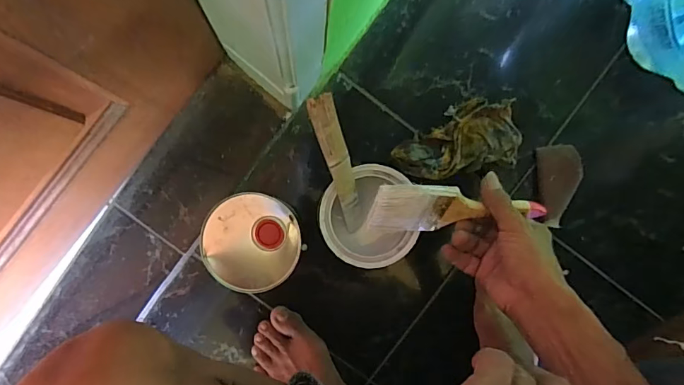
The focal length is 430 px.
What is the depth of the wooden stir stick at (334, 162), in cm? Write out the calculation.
Edges: (317, 95), (355, 230)
Real size across the view: about 13.3 cm
Size in the image = sqrt((355 - 317)^2 + (230 - 95)^2) = 140 px
Depth = focal length * real size / size in the image = 430 * 13.3 / 140 = 40.9 cm
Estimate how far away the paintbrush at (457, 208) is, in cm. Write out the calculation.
Edges: (367, 214), (546, 210)
Real size across the view: about 17.8 cm
Size in the image = sqrt((546 - 367)^2 + (214 - 210)^2) = 179 px
Depth = focal length * real size / size in the image = 430 * 17.8 / 179 = 42.8 cm
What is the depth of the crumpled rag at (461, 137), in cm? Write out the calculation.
Edges: (390, 157), (521, 133)
Real size across the view: about 16.8 cm
Size in the image = sqrt((521 - 390)^2 + (157 - 133)^2) = 133 px
Depth = focal length * real size / size in the image = 430 * 16.8 / 133 = 54.3 cm
